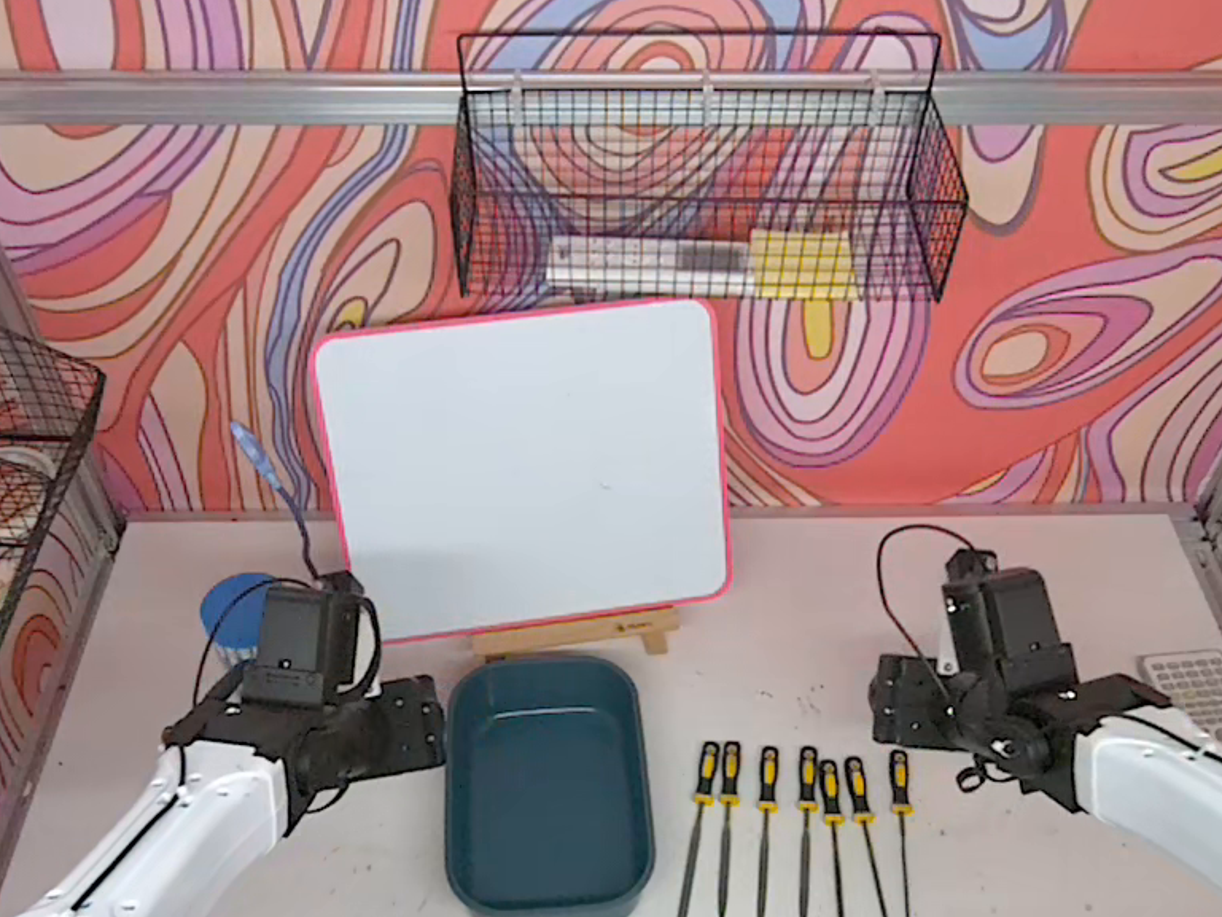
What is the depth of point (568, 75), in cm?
92.0
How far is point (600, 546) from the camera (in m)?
1.05
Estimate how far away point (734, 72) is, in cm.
92.1
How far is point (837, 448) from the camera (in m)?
1.21
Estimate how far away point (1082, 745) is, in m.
0.64
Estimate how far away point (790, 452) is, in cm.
121.0
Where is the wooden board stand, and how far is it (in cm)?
(654, 629), 108.5 cm
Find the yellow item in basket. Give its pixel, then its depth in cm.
(775, 255), 92.3 cm
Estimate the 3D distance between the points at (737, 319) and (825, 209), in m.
0.13
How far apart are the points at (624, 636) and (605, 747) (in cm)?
10.9
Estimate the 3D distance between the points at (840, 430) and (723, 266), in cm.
39.6
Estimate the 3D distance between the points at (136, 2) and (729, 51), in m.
0.45
